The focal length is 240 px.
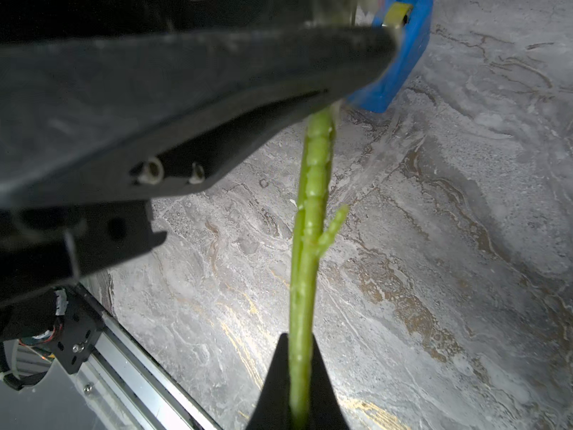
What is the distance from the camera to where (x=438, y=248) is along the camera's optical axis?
23.3cm

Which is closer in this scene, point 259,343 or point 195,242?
point 259,343

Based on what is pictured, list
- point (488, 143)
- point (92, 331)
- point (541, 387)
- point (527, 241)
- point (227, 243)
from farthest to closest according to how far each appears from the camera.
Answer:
point (92, 331) → point (227, 243) → point (488, 143) → point (527, 241) → point (541, 387)

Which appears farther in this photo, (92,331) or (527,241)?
(92,331)

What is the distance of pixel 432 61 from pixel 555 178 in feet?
0.58

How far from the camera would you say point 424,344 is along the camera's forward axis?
0.22 meters

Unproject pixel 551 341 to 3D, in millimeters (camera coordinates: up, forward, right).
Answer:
(-97, 188, 218)

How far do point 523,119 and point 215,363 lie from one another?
41.6cm

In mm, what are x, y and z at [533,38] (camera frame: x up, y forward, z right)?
(181, 248, 272)

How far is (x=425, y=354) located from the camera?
21.7 centimetres

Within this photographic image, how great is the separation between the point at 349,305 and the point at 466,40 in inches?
12.61

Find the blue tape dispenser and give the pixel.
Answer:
(400,63)

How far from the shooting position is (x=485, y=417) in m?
0.19

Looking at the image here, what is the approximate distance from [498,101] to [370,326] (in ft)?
0.86

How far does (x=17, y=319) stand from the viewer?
0.33 meters

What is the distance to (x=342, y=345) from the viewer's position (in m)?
0.24

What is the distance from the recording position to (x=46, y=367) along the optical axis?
0.36 m

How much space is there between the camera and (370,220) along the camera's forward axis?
0.26 meters
